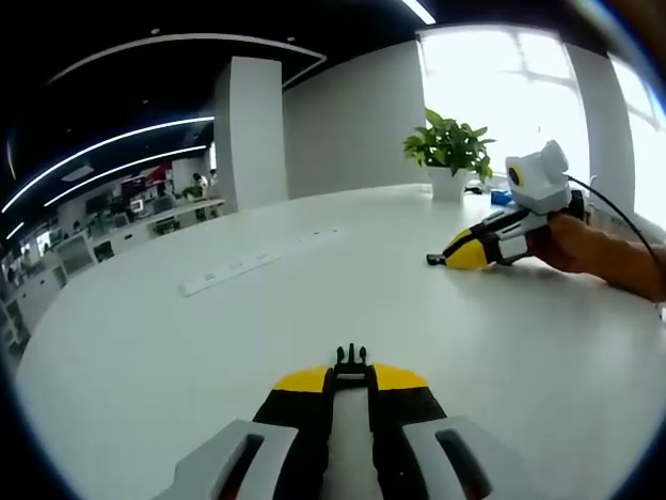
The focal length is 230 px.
Pixel <516, 364> and pixel <399, 240>: which of them is farther from the lens? Format: JSON
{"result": "pixel <399, 240>"}
distance camera the desk located at <205, 346>
Answer in centimeters. Round it. Format: JSON
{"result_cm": 15}
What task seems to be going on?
Someone seems to be joining the two halves of a black buckle using two hand-held grippers.
Pixel <342, 258> is less than 58 centimeters from camera, true? Format: JSON
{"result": true}
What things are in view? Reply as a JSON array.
["white table", "white power strip", "potted plant", "two yellow and black grippers", "black buckle piece", "hand", "cable", "pillar", "windows", "ceiling lights"]
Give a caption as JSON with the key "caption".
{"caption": "Two yellow and black grippers holding small black parts over a white table in an office"}
